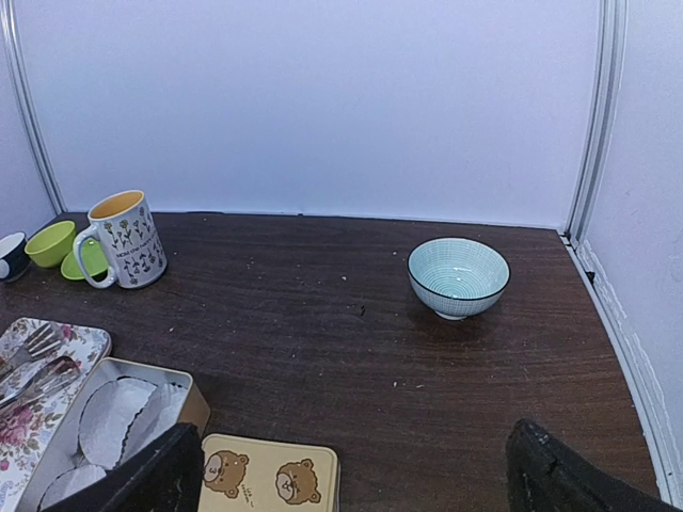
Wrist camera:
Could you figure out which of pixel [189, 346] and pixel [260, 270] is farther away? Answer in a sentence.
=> Comparing how far pixel [189, 346] and pixel [260, 270] are from the camera, the farther is pixel [260, 270].
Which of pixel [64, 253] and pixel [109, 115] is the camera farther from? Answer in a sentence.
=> Between pixel [64, 253] and pixel [109, 115], the object deeper in the scene is pixel [109, 115].
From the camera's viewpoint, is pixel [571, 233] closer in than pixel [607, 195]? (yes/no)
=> no
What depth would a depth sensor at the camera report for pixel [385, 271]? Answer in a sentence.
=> From the viewpoint of this photo, pixel [385, 271] is 471 millimeters away.
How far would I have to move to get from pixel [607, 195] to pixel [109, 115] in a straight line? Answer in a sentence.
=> Between pixel [607, 195] and pixel [109, 115], the distance is 919 millimeters.
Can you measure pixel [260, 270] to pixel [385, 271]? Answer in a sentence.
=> Pixel [260, 270] and pixel [385, 271] sit about 169 millimeters from each other.
